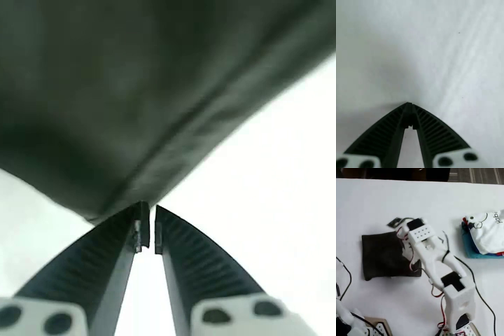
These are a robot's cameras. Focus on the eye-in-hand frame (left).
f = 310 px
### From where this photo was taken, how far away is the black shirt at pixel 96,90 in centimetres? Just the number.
14.9

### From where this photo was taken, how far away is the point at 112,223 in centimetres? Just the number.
11.8

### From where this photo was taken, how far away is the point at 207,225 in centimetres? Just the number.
18.5

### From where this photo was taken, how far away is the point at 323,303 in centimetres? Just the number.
21.3

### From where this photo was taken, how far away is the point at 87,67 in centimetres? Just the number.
14.3

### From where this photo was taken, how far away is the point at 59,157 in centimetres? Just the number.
16.8

